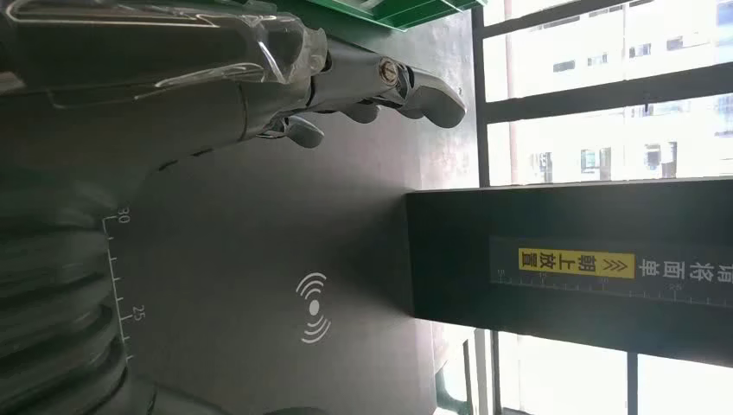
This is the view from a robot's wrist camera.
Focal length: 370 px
Query: camera to point [141, 361] distance pls
Round it.
Result: That's 17 cm.
